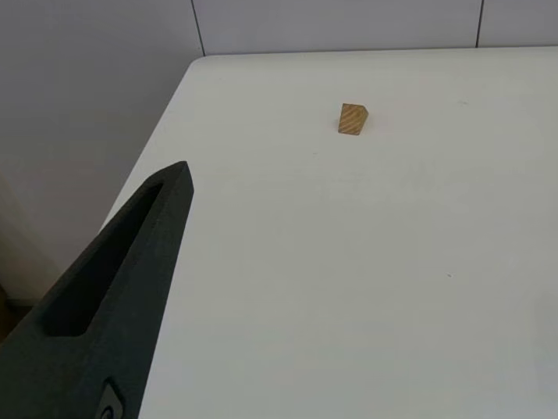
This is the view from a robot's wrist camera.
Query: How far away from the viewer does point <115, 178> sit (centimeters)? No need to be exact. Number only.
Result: 95
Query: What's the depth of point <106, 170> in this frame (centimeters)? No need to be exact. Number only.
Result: 94
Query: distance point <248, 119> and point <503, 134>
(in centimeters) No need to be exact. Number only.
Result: 30
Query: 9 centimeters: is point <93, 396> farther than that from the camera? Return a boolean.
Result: false
